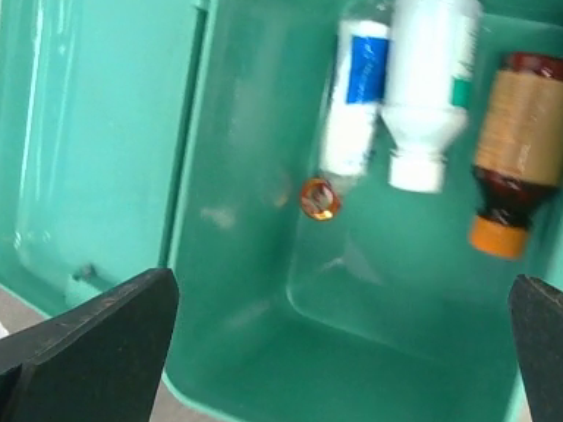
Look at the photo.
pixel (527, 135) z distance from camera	261 millimeters
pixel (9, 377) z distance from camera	84 millimeters
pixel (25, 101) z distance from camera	353 millimeters
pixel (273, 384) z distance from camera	288 millimeters
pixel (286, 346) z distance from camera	334 millimeters
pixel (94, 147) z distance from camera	344 millimeters
